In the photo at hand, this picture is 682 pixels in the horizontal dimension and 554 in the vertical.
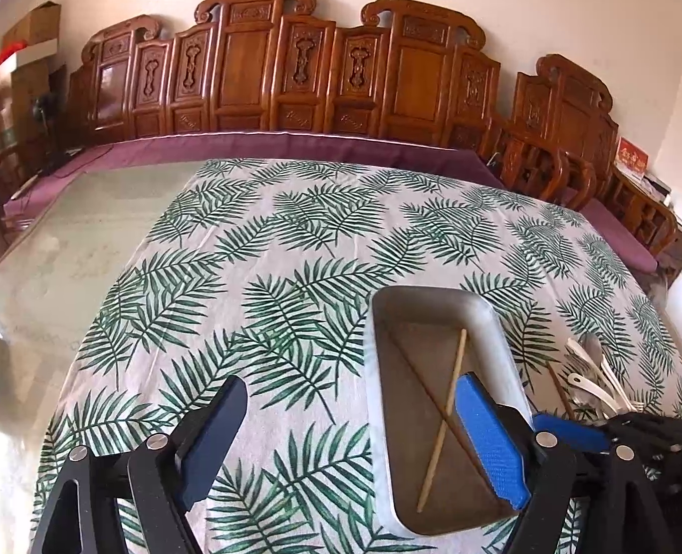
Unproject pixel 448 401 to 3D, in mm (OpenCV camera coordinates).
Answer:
(97, 111, 249)

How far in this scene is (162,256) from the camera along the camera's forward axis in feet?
1.167

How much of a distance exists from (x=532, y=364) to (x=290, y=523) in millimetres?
291

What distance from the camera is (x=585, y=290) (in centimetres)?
40.0

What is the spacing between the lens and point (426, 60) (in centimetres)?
98.5

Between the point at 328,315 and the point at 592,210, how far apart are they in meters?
1.314

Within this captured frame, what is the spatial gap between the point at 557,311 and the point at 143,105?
5.290ft

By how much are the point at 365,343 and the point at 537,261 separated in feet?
1.199

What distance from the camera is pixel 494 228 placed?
49.2 centimetres

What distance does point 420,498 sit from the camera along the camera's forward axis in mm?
184

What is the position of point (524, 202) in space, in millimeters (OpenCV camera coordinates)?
(426, -181, 614)

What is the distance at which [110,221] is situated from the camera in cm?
41.1

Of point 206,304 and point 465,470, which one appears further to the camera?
point 206,304

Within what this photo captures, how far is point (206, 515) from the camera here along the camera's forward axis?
158mm

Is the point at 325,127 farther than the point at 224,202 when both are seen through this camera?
Yes

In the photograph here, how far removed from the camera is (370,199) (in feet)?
1.650

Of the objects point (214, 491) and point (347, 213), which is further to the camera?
point (347, 213)
